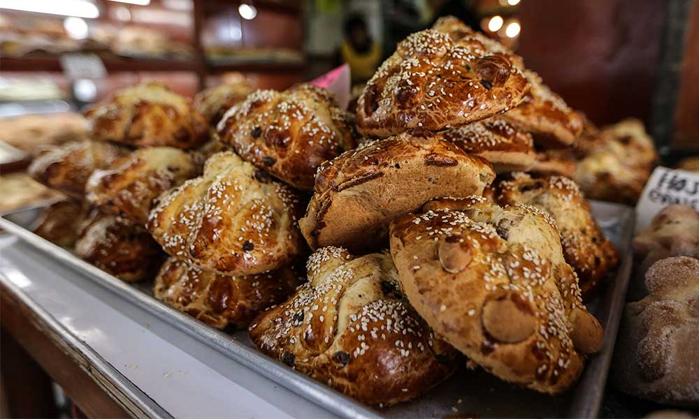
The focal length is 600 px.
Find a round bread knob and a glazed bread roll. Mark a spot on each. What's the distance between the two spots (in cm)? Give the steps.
Round bread knob: at (509, 319), depth ≈ 33.0 cm
Glazed bread roll: at (354, 331), depth ≈ 37.4 cm
Gap in the image plane ≈ 8.6 cm
Depth gap = 37.4 − 33.0 = 4.4 cm
Straight-line distance = √(gap in the image plane² + depth gap²) = √(8.6² + 4.4²) = 9.7 cm
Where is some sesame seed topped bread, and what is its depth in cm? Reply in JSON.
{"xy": [498, 288], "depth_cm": 34.0}
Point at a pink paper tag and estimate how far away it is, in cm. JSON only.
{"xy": [336, 84], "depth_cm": 59.4}
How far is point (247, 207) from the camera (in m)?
0.465
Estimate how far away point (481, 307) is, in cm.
33.2
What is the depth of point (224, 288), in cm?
46.7
